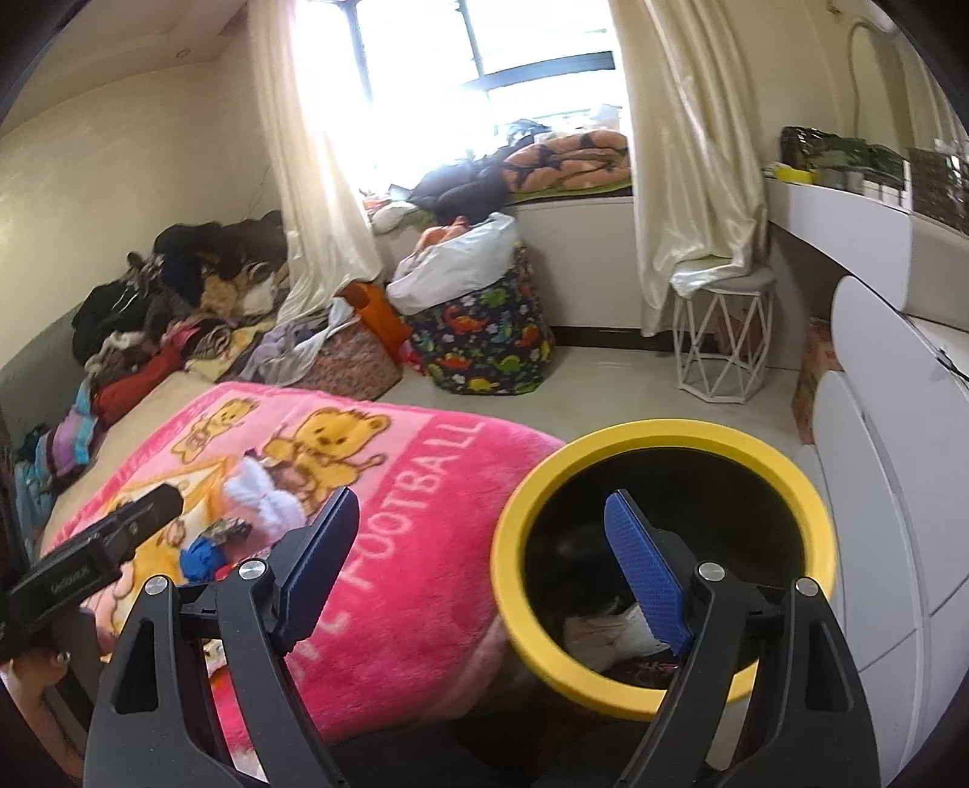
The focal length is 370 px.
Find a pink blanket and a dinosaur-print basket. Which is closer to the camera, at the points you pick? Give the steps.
Pink blanket: pixel (409, 638), depth ~ 24.0 cm
Dinosaur-print basket: pixel (489, 340), depth ~ 124.1 cm
Depths: 24.0 < 124.1
Closer: pink blanket
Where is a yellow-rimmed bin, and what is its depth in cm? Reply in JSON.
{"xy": [738, 502], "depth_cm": 28.3}
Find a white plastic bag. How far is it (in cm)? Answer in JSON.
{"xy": [452, 269], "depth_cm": 112.2}
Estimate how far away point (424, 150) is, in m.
2.005
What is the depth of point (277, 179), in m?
1.463
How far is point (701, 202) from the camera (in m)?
0.898
